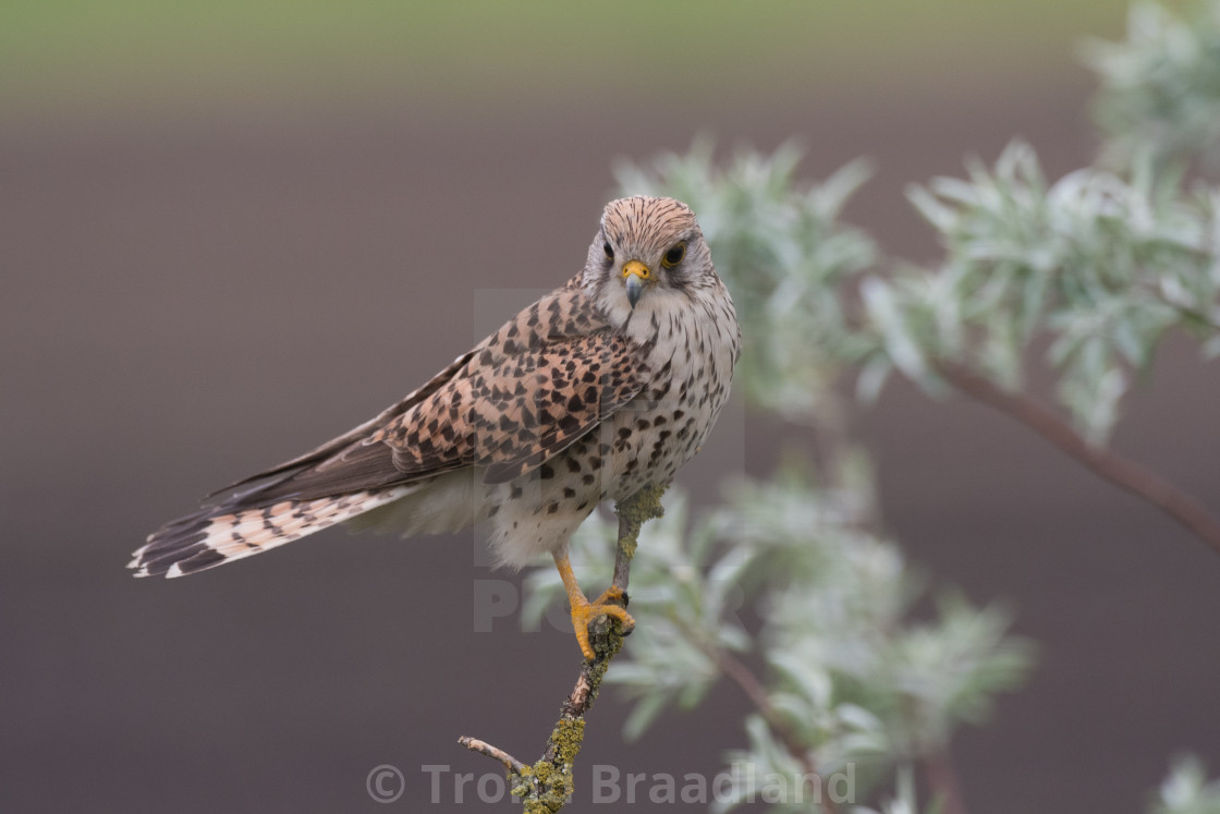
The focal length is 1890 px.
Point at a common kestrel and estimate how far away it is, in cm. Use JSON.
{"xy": [515, 421], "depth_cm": 87.0}
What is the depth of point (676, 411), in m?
0.82
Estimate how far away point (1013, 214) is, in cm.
101.3
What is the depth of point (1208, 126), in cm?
120.8
